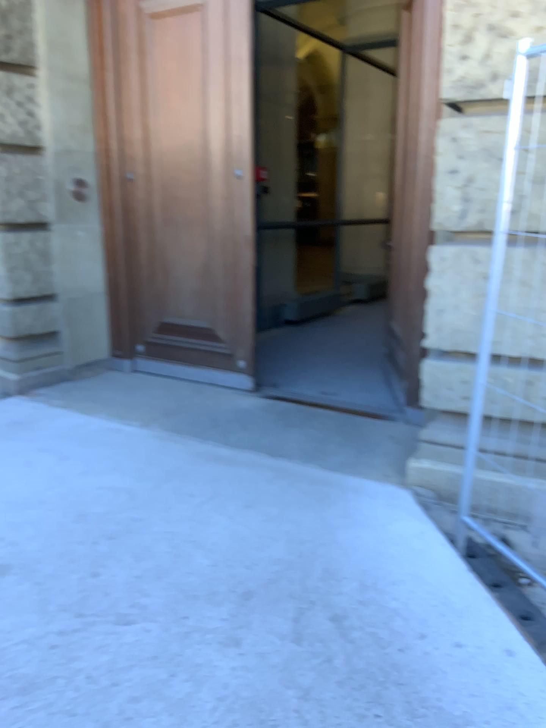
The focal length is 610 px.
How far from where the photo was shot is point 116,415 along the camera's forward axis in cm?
385

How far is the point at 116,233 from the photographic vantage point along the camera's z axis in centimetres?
460

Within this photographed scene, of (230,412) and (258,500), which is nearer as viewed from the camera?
(258,500)

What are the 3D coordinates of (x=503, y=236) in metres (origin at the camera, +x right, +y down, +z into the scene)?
(0.89, -0.49, 2.39)

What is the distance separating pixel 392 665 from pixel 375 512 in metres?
0.86

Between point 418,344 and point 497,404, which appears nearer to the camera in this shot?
point 497,404

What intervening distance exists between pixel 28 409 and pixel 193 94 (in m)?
2.33

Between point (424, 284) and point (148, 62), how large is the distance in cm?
264

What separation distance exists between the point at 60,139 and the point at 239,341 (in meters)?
1.89

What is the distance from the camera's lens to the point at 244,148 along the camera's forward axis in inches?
156

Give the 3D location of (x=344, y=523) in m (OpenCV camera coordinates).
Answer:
(0.30, 0.68, 2.59)

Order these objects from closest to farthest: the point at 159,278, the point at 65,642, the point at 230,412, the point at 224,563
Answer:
1. the point at 65,642
2. the point at 224,563
3. the point at 230,412
4. the point at 159,278

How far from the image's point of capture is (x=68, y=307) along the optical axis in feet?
15.0

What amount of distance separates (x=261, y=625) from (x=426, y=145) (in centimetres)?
238

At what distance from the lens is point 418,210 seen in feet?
10.4

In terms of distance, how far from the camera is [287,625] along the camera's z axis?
201 cm

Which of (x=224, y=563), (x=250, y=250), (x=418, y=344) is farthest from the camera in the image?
(x=250, y=250)

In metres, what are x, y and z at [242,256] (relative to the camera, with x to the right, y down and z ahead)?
(-0.22, -0.71, 4.11)

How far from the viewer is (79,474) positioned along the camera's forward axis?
10.0 feet

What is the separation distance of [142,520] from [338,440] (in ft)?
4.01

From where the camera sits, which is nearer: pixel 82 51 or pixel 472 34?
pixel 472 34

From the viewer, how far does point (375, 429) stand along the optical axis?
11.8 ft

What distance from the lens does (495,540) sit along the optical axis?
241cm
